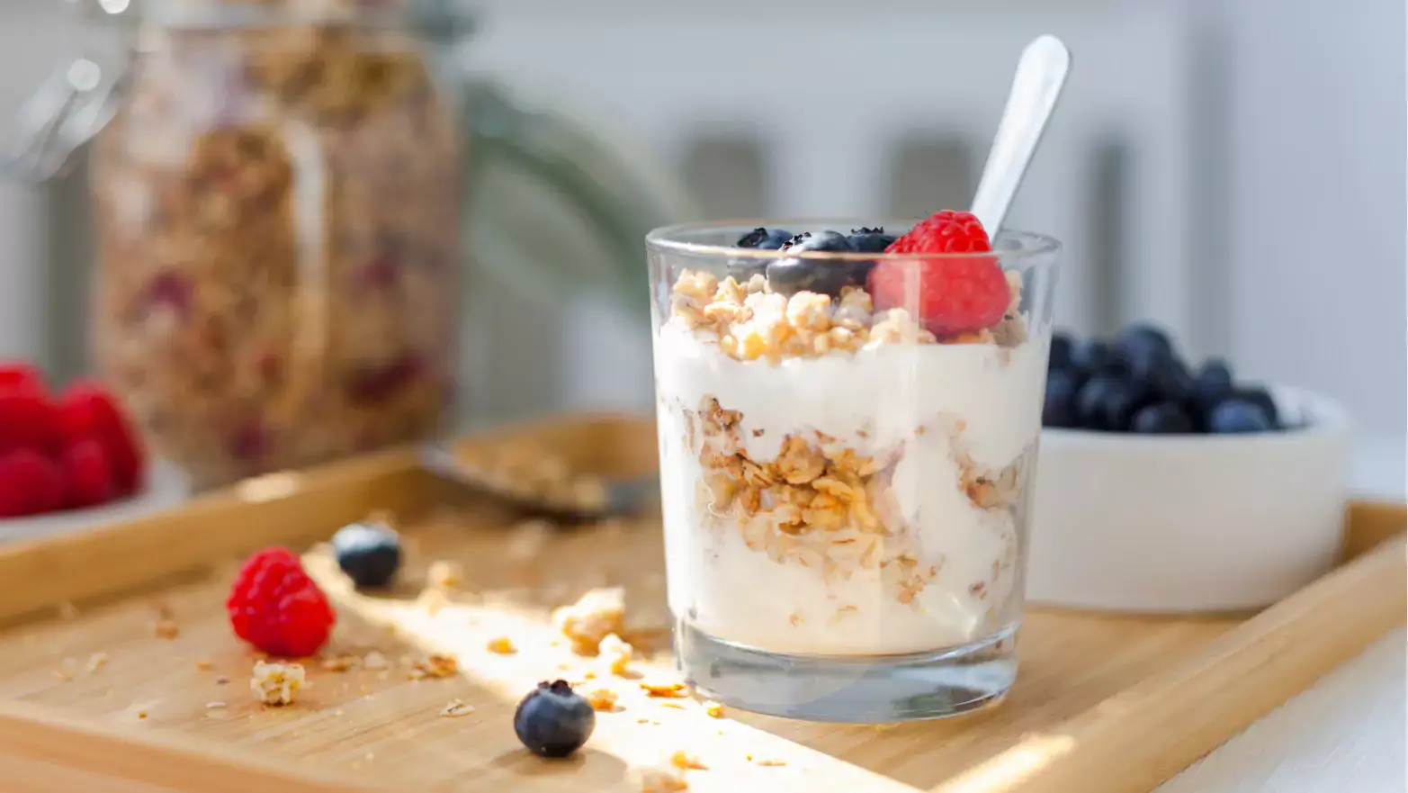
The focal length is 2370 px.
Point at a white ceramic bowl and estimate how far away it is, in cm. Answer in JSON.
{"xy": [1190, 513], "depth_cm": 53.7}
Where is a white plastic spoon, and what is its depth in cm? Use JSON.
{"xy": [1021, 129], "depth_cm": 48.7}
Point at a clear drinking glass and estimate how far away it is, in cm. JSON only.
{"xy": [845, 469], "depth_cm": 44.2}
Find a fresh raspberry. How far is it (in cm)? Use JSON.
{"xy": [944, 276], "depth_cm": 43.7}
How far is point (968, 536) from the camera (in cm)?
45.3
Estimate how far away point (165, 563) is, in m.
0.571
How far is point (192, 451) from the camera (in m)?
0.679
